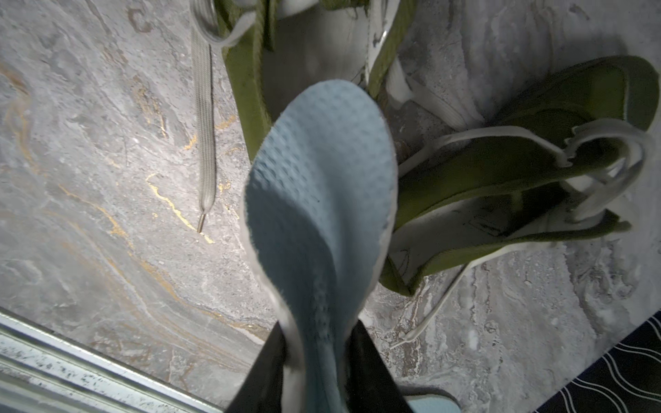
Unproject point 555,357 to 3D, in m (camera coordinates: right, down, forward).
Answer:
(0.334, 0.205, 0.328)

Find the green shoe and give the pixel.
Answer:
[247, 88]

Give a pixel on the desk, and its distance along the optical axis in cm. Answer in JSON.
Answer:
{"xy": [107, 160], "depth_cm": 17.1}

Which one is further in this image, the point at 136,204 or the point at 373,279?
the point at 136,204

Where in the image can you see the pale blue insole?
(317, 186)

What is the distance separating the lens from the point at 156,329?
21.8 cm

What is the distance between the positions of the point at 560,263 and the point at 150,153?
0.445 m

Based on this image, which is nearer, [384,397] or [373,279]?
[384,397]

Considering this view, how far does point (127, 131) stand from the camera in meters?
0.168

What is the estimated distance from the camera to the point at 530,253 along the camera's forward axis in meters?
0.266

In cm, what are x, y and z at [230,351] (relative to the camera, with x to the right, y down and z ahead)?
(-9.3, 14.4, 23.9)

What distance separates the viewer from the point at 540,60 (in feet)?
0.665

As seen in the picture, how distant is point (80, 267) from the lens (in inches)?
7.50

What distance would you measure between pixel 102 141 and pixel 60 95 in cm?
3.4

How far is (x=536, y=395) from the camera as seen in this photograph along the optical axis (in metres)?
0.346

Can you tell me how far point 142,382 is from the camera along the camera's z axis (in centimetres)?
23.3

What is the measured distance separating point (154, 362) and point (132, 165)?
7.18 inches

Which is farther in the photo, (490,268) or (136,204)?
(490,268)

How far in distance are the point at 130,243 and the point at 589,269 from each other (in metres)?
0.510

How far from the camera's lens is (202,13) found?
0.506 feet
